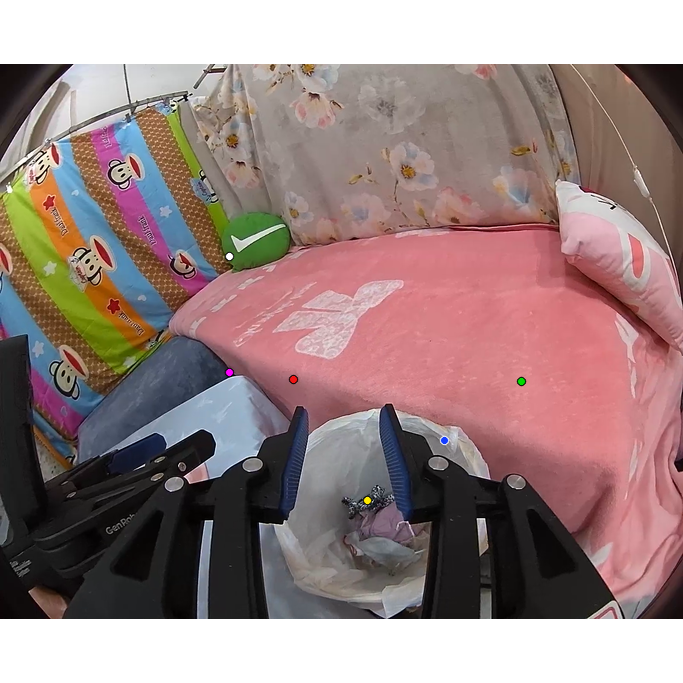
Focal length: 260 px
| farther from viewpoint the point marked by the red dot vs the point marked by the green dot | the point marked by the red dot |
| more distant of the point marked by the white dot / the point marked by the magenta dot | the point marked by the white dot |
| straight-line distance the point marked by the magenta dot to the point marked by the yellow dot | 26.9 in |
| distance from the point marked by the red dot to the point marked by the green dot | 14.4 in |
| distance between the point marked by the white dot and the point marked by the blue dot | 50.4 in |
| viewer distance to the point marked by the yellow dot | 16.5 in |
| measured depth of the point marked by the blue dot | 11.3 in |
